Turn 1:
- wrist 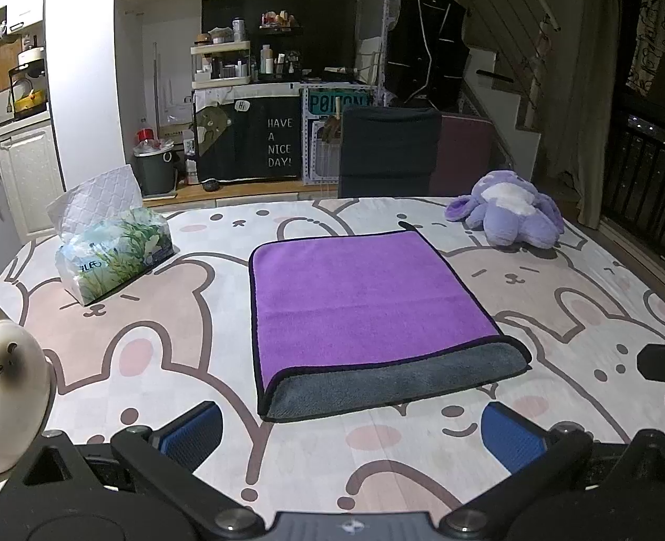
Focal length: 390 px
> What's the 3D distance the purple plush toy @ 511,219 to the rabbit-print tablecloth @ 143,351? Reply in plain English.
That's roughly 0.600 m.
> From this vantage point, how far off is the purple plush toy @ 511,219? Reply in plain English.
That's 0.629 m.
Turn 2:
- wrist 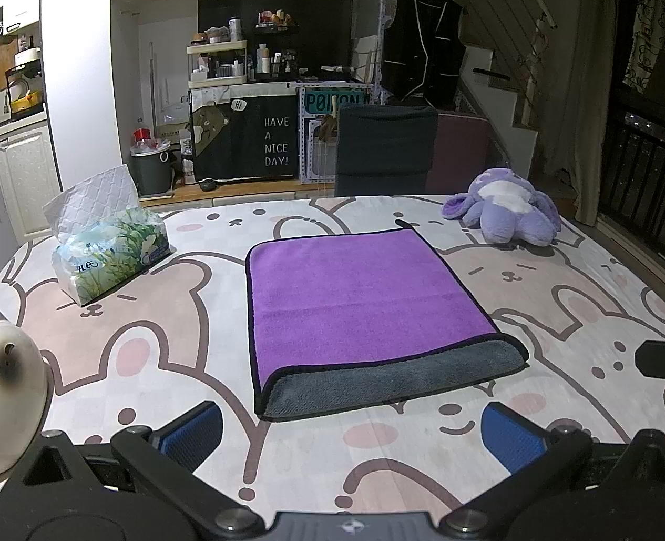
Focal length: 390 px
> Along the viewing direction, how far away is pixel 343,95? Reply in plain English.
Roughly 2.059 m.
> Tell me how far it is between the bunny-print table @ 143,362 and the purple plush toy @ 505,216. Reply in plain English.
Straight line: 0.596 m.
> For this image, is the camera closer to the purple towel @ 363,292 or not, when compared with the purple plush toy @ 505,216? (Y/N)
Y.
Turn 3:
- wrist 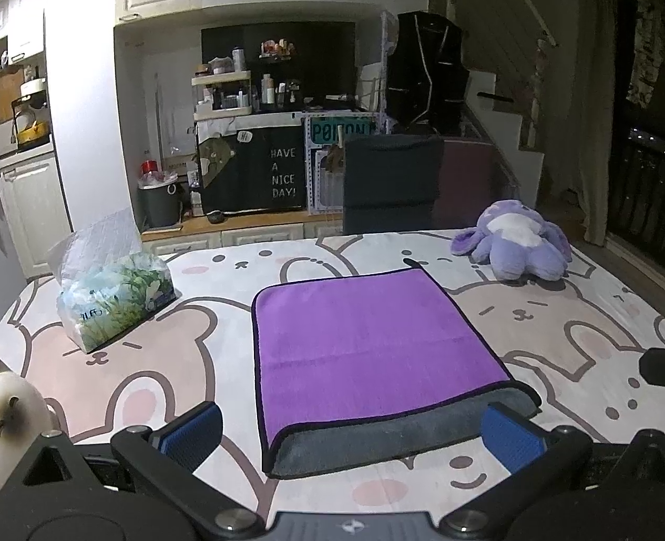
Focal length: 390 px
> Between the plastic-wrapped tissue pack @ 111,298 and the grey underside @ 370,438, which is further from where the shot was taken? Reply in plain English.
The plastic-wrapped tissue pack, it's more distant.
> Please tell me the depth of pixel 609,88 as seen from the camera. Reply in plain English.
Maybe 2.205 m.
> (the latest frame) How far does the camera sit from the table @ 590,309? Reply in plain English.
I'd say 0.558 m.
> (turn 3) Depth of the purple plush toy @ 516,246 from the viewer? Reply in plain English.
Somewhere near 0.620 m.
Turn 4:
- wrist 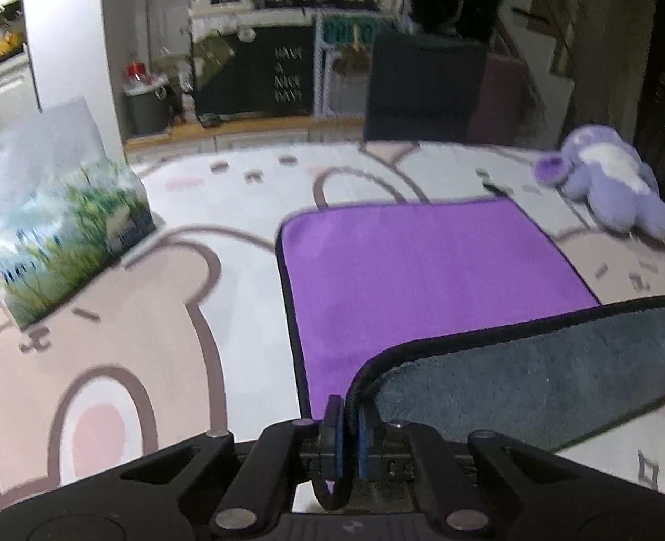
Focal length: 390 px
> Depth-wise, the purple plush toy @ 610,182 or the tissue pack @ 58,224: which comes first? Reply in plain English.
The closer one is the tissue pack.
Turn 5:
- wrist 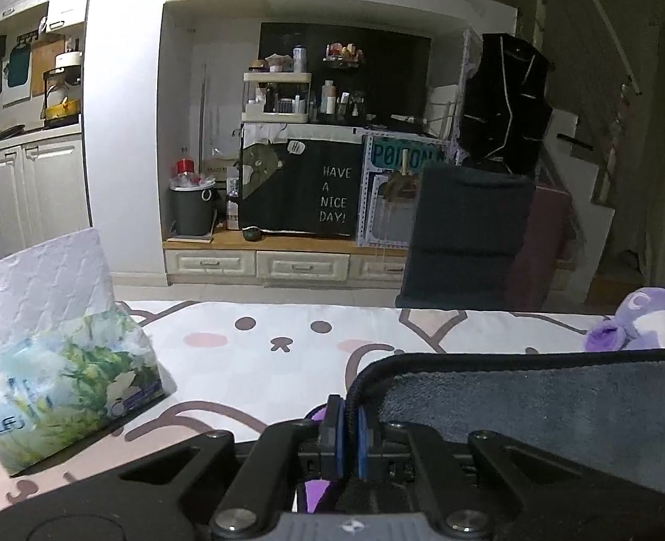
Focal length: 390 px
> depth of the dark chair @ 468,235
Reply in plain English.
The dark chair @ 468,235 sits about 1.110 m away.
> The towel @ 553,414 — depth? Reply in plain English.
It's roughly 0.172 m from the lens.
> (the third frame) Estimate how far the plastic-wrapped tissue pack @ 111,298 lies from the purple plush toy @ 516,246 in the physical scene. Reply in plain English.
0.639 m
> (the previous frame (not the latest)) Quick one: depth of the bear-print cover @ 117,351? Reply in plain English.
0.264 m, roughly.
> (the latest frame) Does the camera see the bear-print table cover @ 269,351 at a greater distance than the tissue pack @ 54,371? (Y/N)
Y.
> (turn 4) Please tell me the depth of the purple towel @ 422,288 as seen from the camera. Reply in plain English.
Roughly 0.320 m.
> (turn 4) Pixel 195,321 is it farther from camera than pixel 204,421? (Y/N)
Y.
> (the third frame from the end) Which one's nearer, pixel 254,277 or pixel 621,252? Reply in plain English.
Pixel 254,277, by the look of it.
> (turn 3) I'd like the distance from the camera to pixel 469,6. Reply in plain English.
Depth: 1.835 m.
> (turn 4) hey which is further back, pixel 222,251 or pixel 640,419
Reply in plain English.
That's pixel 222,251.
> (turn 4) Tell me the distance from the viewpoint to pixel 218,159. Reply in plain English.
About 0.500 m from the camera.
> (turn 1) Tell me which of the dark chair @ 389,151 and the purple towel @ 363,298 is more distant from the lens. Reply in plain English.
The dark chair, by depth.
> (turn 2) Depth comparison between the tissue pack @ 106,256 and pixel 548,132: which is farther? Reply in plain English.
Pixel 548,132 is more distant.
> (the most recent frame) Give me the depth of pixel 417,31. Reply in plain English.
That's 1.896 m.
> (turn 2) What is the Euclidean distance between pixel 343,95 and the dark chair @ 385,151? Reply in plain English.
My estimate is 0.889 m.
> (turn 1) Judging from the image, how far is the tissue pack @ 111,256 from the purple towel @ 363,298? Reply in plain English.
Somewhere around 0.354 m.
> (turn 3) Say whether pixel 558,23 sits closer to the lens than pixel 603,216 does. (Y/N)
Y.
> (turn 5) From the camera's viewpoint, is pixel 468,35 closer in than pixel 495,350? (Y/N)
N.
